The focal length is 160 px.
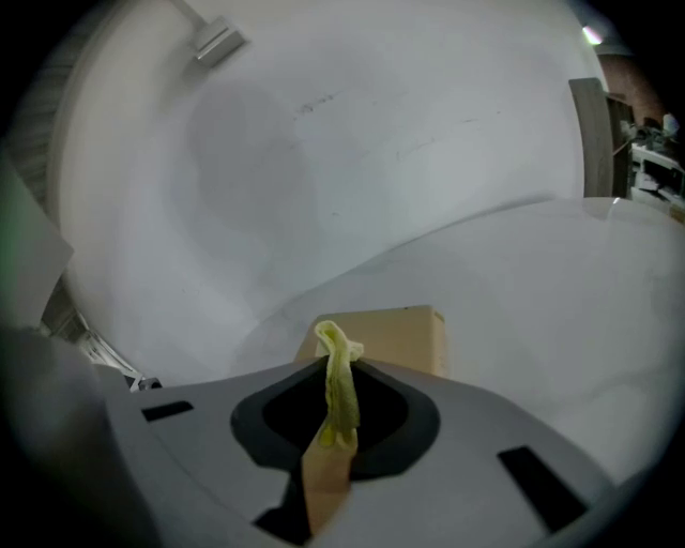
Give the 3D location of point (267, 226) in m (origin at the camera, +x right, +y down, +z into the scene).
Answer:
(-0.154, -0.097, 0.307)

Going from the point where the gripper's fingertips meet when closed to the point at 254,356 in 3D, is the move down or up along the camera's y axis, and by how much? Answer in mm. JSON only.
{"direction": "down", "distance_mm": 135}

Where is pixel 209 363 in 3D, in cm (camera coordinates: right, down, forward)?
(-63.9, 43.1, 58.9)

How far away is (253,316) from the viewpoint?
0.433m

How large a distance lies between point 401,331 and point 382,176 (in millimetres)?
264

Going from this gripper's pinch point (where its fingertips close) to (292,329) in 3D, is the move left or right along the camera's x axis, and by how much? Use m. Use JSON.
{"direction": "left", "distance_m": 0.095}

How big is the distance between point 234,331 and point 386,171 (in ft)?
2.015

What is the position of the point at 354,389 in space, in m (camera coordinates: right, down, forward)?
(0.008, 0.075, 0.092)

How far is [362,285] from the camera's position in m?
0.305

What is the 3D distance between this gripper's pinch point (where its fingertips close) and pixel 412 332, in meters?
0.077

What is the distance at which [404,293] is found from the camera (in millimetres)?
236

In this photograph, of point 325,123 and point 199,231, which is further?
point 199,231

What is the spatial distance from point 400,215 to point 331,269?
18.8 cm

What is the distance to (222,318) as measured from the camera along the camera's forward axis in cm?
43.8

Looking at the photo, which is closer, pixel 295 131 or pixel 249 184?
pixel 295 131

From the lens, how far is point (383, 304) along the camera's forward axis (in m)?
0.243

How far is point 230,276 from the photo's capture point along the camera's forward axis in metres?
0.363

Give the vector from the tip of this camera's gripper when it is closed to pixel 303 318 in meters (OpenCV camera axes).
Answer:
(-0.074, 0.040, 0.219)

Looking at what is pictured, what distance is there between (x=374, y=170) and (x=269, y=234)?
0.241m

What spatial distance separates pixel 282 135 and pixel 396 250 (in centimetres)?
31.0

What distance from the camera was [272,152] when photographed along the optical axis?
0.235m

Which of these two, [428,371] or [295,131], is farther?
[295,131]

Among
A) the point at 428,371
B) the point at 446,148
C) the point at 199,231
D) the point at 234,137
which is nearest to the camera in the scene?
the point at 428,371

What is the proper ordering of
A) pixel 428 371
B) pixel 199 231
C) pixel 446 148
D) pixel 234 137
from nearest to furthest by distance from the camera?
1. pixel 428 371
2. pixel 234 137
3. pixel 446 148
4. pixel 199 231

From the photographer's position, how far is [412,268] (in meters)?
0.266

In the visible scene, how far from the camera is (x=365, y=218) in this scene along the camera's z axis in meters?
0.308

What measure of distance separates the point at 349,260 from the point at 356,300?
0.344 ft
